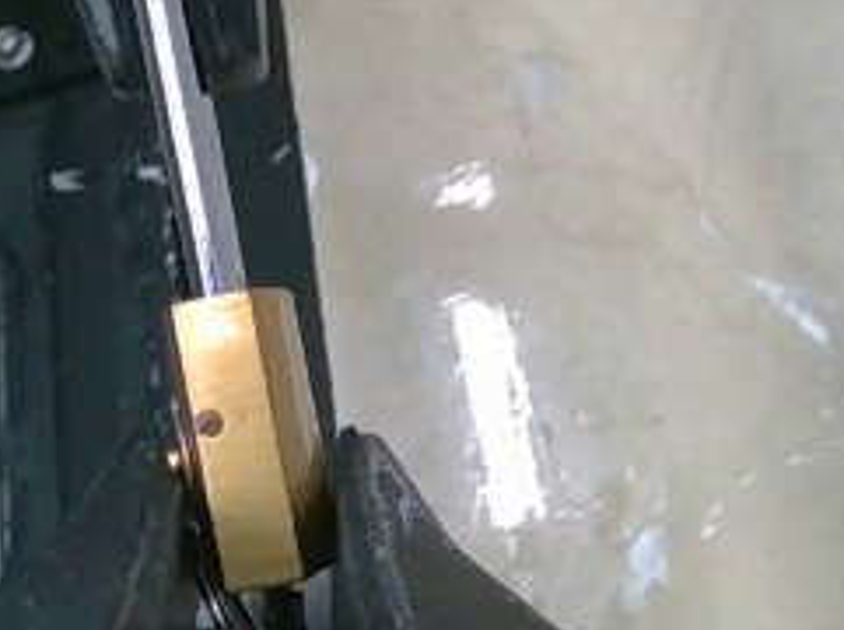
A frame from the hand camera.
- Length of the gold padlock @ 253,432 (longest side), in millimetres? Leave out the unit.
= 26
